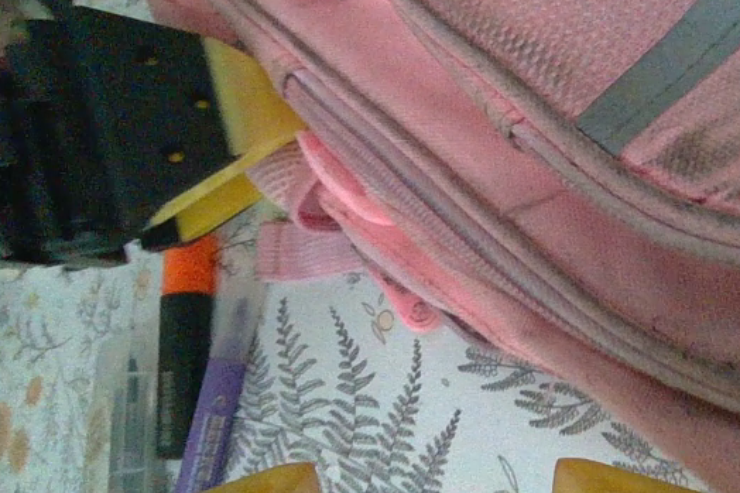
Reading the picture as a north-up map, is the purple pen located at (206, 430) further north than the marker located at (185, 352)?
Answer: no
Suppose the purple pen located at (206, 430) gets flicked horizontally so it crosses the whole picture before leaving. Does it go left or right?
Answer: right
